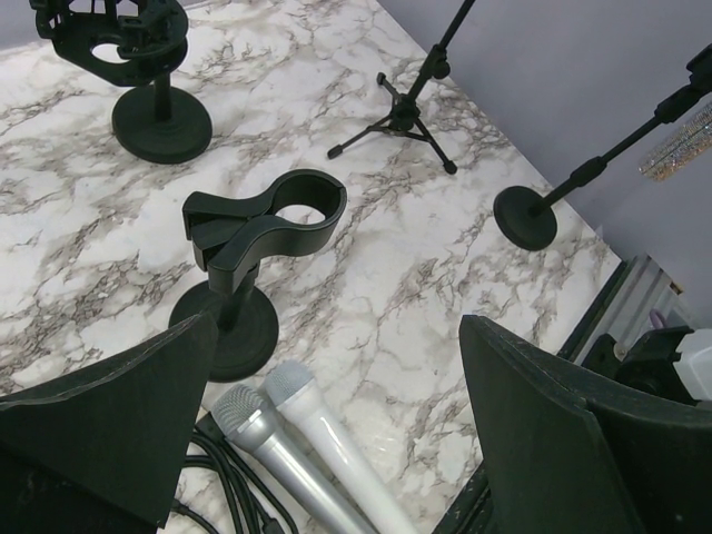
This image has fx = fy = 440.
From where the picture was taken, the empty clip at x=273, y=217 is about 254 mm away.
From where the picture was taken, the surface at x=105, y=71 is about 338 mm away.
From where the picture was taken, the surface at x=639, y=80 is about 610 mm away.
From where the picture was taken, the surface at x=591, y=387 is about 84 mm away.
